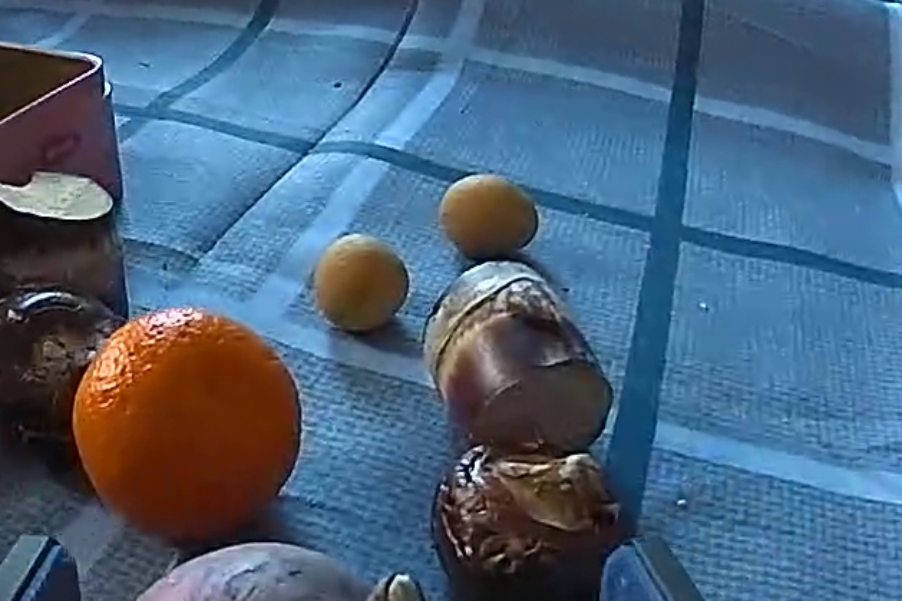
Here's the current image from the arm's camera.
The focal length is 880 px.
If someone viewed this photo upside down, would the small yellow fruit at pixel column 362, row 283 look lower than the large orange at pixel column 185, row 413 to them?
Yes.
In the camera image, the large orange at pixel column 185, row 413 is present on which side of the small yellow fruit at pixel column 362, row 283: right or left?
Left.
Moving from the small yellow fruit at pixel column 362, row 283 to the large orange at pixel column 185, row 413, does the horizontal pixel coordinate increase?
No.
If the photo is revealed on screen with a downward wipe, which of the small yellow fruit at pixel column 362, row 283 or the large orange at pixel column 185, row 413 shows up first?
The small yellow fruit.
